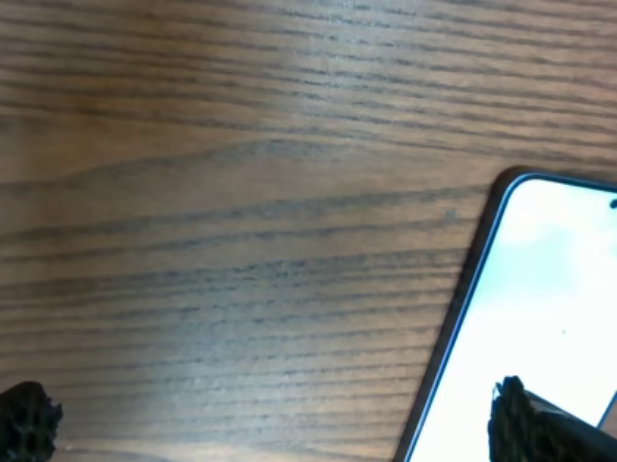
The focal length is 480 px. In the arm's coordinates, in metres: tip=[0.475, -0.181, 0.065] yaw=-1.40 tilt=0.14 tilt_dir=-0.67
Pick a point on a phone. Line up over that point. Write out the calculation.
Phone: pixel (588, 245)
Where the gripper would land: (254, 269)
Error right in the picture ≈ 0.109 m
Error up in the picture ≈ 0.010 m
Picture right, in the arm's axes = (cos(yaw), sin(yaw)) = (cos(-1.40), sin(-1.40)) = (0.170, -0.985)
Picture up, in the arm's axes = (-sin(yaw), cos(yaw)) = (0.985, 0.170)
Move = error right * picture right + error up * picture up = 0.109 * (0.170, -0.985) + 0.010 * (0.985, 0.170) = (0.028, -0.106) m
New position = tip + move = (0.475, -0.181) + (0.028, -0.106) = (0.503, -0.287) m
Length of the move = sqrt(0.028^2 + (-0.106)^2) = 0.110 m
Already lined up (within 0.02 m)? 0.110 >= 0.02, so no
